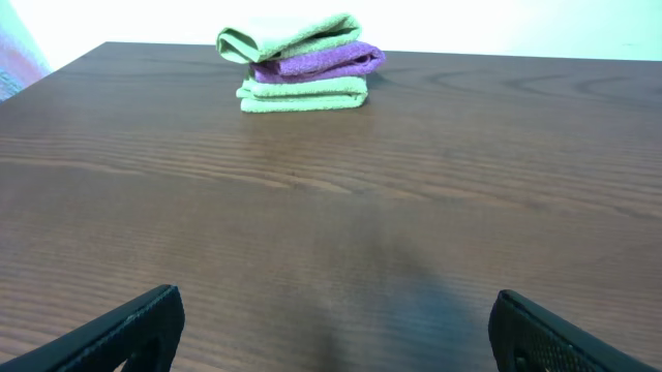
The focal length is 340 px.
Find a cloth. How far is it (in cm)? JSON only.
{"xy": [263, 39], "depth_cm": 35.2}
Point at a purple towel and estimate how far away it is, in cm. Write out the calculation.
Location: (353, 60)
Endpoints: (254, 71), (383, 55)
Size in the image = √((383 - 254)² + (71 - 55)²) = 130 px
True size ≈ 16.1 cm
Distance = focal length · true size / size in the image = 340 · 16.1 / 130 = 42.1 cm
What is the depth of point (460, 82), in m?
0.483
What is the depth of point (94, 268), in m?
0.271
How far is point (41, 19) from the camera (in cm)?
64.3
